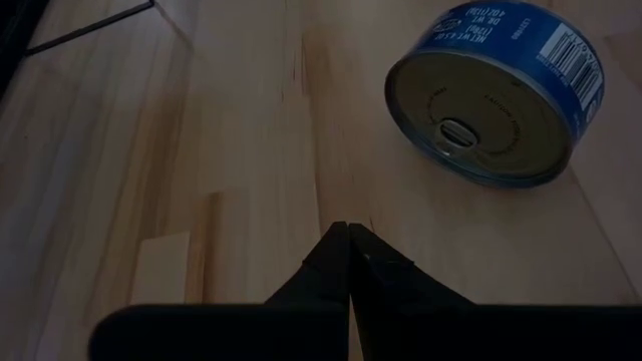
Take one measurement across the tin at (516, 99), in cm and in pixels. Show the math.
True span: about 7.2 cm
Edge pixels: (417, 42), (580, 136)
Apparent span = sqrt((580 - 417)^2 + (136 - 42)^2) = 188 px
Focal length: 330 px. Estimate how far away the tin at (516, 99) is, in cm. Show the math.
Depth = focal length * true span / apparent span = 330 * 7.2 / 188 = 12.6 cm
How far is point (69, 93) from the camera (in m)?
0.345
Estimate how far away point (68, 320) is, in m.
0.219
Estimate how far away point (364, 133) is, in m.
0.214
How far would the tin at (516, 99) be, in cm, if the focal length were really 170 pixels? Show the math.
Depth = focal length * true span / apparent span = 170 * 7.2 / 188 = 6.5 cm
